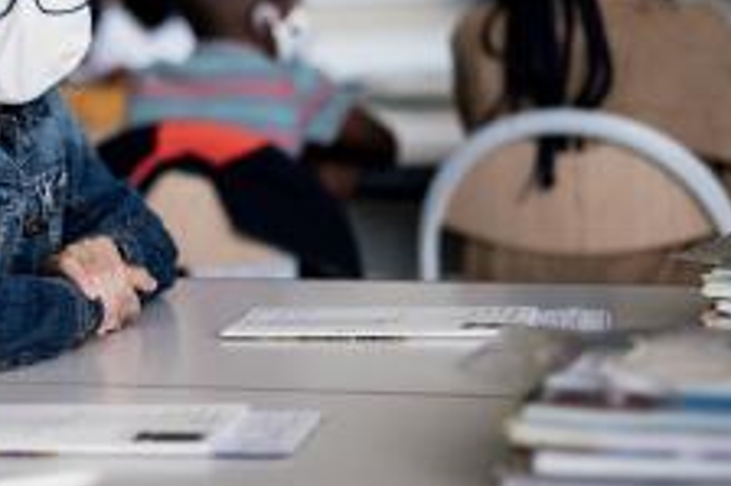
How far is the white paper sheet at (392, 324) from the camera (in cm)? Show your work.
Edges: (228, 324), (612, 322)
Real span ~ 31.4 cm
Span in the image = sqrt((612 - 228)**2 + (324 - 322)**2) = 384 px
Focal length ~ 1960 px
Distance from the camera = focal length * real span / span in the image = 1960 * 31.4 / 384 = 160.3 cm
